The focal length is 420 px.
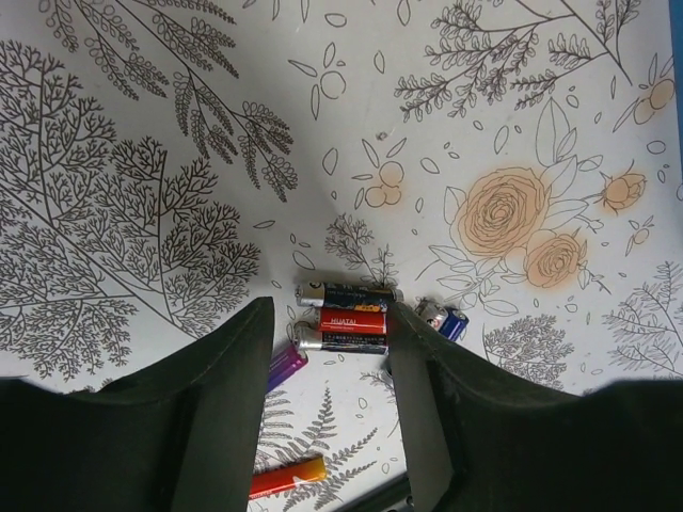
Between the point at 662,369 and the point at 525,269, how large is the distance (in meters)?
0.140

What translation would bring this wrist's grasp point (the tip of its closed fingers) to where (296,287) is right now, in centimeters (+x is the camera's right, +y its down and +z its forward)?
(-1.3, -0.7, 1.3)

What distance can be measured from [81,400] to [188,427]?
26 mm

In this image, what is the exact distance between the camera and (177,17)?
0.368ft

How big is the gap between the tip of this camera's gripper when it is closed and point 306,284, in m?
0.014

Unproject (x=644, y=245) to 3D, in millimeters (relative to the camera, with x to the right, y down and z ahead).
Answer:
(144, -6, 191)

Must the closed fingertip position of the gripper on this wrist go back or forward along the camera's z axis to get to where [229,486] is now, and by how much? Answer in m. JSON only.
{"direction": "back", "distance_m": 0.059}

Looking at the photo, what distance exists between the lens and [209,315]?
0.527 ft

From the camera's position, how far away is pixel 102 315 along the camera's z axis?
151 mm

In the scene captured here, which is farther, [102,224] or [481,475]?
[102,224]

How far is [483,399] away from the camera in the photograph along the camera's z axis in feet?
0.203

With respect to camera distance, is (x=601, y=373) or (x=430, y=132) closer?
(x=430, y=132)

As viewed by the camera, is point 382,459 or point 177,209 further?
point 382,459

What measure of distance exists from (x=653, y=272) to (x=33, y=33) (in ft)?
0.854

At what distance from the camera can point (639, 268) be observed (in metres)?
0.198

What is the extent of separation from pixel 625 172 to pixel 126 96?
7.30 inches

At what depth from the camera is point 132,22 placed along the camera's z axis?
11.1 centimetres

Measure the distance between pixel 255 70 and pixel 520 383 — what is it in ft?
0.352

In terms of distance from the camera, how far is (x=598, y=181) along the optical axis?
168 mm

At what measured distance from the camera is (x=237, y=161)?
5.29 inches

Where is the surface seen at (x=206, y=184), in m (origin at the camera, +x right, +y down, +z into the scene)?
(-0.041, -0.025, 0.136)

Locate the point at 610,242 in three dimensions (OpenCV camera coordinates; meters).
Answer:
(0.125, -0.008, 0.186)

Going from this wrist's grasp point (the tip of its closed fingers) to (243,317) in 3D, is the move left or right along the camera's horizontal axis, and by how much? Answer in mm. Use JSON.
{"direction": "left", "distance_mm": 25}

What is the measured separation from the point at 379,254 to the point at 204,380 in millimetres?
98

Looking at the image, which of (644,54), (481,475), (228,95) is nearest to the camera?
(481,475)

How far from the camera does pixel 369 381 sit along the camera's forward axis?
7.77 inches

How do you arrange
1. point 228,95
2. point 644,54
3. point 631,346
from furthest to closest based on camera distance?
point 631,346 > point 644,54 > point 228,95
